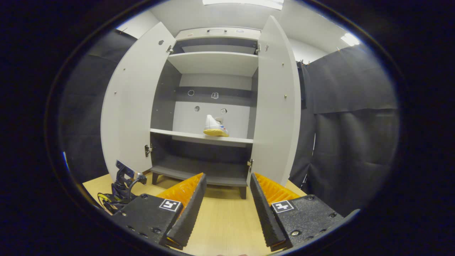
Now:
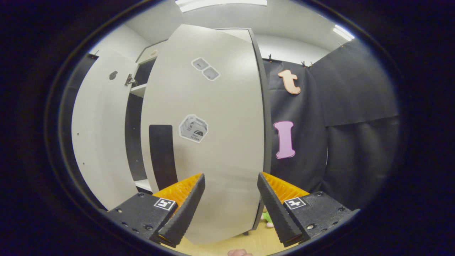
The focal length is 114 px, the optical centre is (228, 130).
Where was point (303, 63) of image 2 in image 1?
[301, 61]
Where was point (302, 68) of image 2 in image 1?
[301, 65]
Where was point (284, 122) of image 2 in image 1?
hidden
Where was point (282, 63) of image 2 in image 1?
hidden
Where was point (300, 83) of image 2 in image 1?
hidden
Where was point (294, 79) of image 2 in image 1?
hidden
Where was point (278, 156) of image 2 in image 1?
hidden
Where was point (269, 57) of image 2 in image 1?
hidden
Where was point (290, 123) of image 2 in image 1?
hidden
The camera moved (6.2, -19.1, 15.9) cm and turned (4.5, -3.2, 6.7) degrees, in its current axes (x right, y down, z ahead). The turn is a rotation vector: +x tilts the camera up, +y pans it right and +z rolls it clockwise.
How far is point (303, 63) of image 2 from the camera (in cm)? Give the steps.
Match in image 1: (301, 61)
Lens distortion: too large to triangulate
Depth ≈ 81.8 cm
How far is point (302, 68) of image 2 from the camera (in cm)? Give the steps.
Match in image 1: (301, 65)
Lens distortion: too large to triangulate
Depth ≈ 82.1 cm
